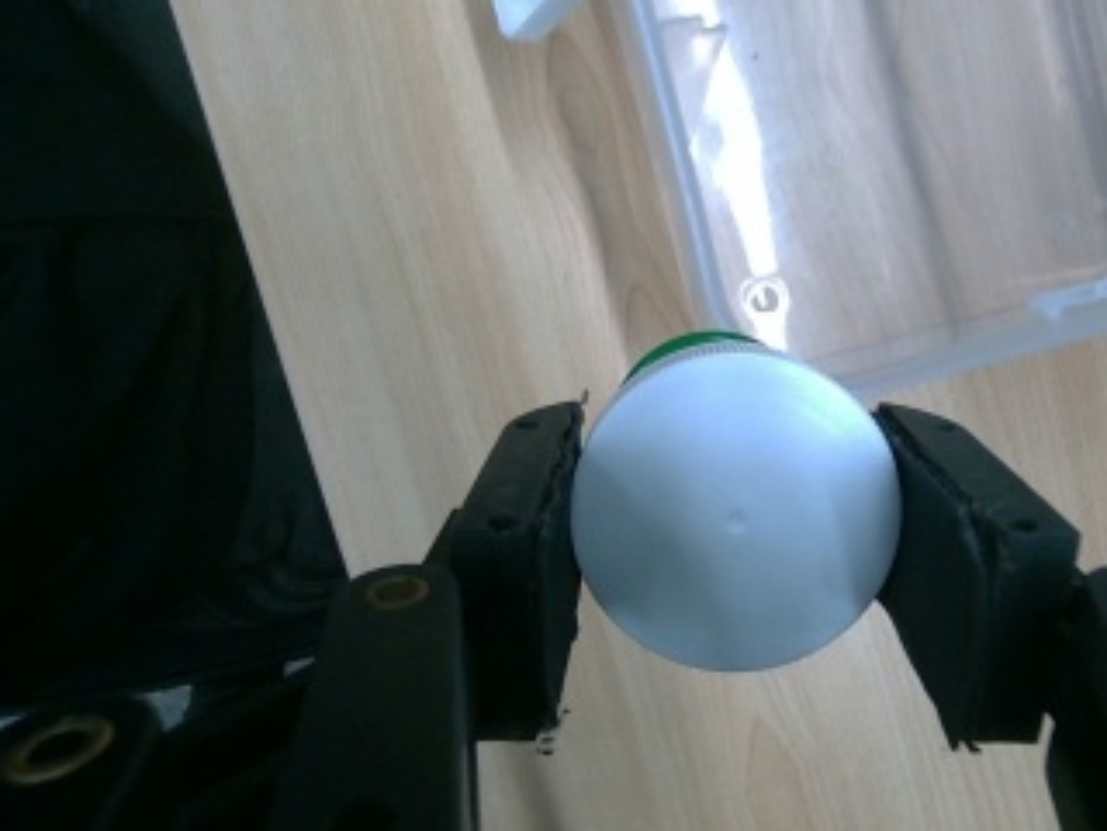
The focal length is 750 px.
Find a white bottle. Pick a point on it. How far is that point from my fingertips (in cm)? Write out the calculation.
Where the fingertips would meet: at (722, 458), depth ≈ 11.2 cm
White bottle: at (735, 528), depth ≈ 8.5 cm
Forward = object depth − fingertip depth = 8.5 − 11.2 = -2.7 cm
Right of the fingertips ≈ -0.1 cm
Down from the fingertips ≈ 0.6 cm
Distance = √(forward² + right² + down²) = √((-2.7)² + (-0.1)² + 0.6²) = 2.8 cm
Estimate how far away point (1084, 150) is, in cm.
29.3
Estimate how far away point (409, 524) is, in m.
0.284
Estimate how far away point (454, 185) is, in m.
0.279
